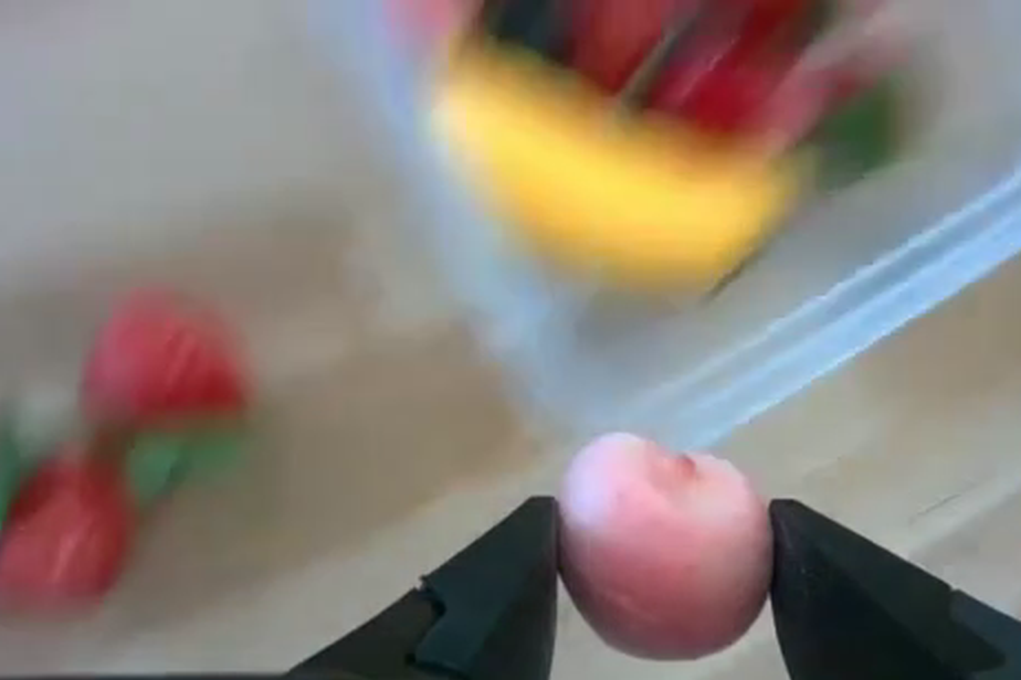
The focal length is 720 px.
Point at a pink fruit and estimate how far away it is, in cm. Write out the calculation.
Location: (666, 530)
Opposite edges: (667, 451), (667, 659)
Size in the image = 659 - 451 = 208 px
Real size ≈ 2.8 cm
Depth = focal length · real size / size in the image = 720 · 2.8 / 208 = 9.7 cm
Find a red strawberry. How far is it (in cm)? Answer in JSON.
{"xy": [164, 367], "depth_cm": 13.8}
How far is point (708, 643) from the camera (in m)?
0.094
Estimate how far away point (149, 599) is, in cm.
16.9
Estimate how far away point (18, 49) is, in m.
0.143
